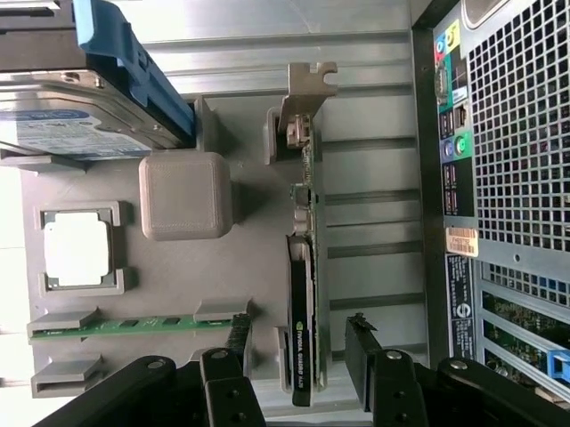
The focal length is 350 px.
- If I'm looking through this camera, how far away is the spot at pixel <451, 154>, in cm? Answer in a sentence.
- The camera sees the spot at pixel <451, 154> at a depth of 23.4 centimetres.
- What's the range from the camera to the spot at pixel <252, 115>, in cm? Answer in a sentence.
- From where the picture was taken, the spot at pixel <252, 115> is about 25.8 centimetres away.
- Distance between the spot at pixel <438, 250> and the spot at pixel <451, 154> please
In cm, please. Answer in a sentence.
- The distance of the spot at pixel <438, 250> from the spot at pixel <451, 154> is about 6.8 centimetres.
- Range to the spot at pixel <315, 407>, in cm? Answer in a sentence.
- The camera sees the spot at pixel <315, 407> at a depth of 26.8 centimetres.
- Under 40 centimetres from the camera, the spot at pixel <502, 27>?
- yes
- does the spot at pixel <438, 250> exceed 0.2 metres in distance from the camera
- yes
